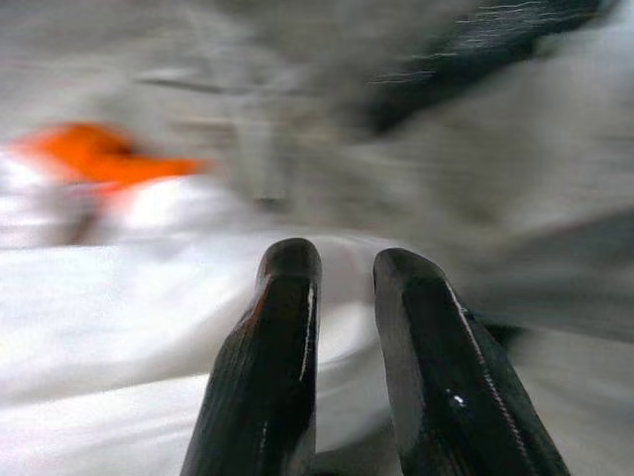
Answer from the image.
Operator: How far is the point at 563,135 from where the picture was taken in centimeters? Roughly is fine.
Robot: 102
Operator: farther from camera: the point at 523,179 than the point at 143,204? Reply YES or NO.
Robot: YES.
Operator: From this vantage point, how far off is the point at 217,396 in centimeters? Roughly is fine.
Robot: 6
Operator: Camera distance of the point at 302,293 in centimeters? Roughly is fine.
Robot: 7
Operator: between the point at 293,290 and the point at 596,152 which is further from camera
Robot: point at 596,152
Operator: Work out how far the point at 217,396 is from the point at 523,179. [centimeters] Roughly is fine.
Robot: 104
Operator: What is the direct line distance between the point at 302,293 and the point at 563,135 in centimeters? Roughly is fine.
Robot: 116
